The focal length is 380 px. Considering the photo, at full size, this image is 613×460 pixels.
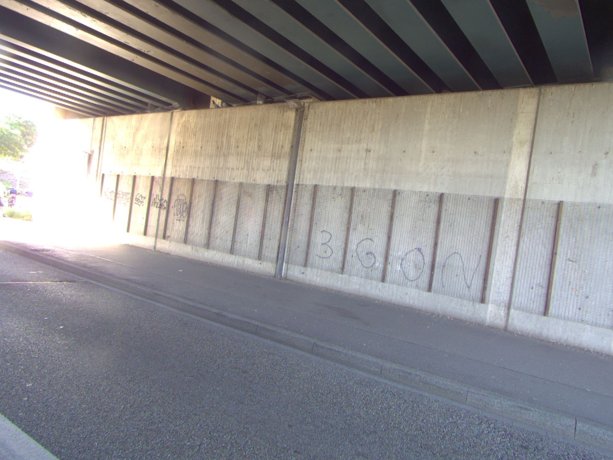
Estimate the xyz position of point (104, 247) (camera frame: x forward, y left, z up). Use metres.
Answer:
(12.79, 6.60, -0.55)

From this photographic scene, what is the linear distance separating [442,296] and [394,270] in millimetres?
1160

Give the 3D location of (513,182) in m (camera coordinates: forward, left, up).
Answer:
(7.03, -3.97, 0.88)

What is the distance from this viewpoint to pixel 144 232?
13.4 metres

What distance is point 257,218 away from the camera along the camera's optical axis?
417 inches

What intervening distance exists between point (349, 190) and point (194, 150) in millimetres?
5848

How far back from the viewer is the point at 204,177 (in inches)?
471

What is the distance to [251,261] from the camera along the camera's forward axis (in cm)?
1058

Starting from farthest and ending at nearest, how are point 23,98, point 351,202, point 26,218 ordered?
point 26,218
point 23,98
point 351,202

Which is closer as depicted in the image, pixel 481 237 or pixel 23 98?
pixel 481 237

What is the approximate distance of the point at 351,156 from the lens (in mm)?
9029

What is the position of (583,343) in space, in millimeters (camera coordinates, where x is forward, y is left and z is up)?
(6150, -4743, -1873)

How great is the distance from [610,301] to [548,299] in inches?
35.6

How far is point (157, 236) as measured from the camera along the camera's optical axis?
13.1 m

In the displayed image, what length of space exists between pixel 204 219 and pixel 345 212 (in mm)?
4903

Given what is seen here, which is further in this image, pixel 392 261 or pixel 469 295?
pixel 392 261

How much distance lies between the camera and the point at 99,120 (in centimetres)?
1574

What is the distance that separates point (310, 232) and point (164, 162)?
256 inches

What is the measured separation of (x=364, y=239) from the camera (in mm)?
8670

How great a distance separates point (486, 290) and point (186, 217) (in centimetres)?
903

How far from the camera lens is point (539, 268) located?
664cm

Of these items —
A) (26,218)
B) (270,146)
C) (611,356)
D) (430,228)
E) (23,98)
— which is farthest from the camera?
(26,218)

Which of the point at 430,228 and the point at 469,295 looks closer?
the point at 469,295
